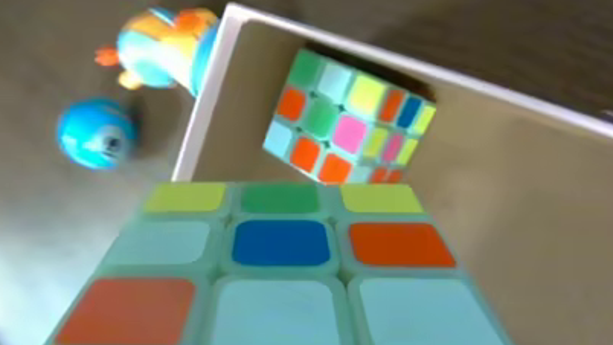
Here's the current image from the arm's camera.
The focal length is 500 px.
If the blue toy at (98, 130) and the colour-tiled puzzle cube at (348, 125) swapped places, would the blue toy end up farther left in the picture?
[A] no
[B] yes
Answer:
A
For the blue toy and the colour-tiled puzzle cube at (348, 125) to be equally far from the camera by moving only the blue toy, should the blue toy go toward the camera or away from the camera?
[A] toward the camera
[B] away from the camera
Answer:
A
Which direction, right or left, would a camera pan that heads toward the blue toy?
[A] left
[B] right
Answer:
A
Someone says the colour-tiled puzzle cube at (348, 125) is farther from the camera than the blue toy. Are they right?
[A] no
[B] yes
Answer:
A
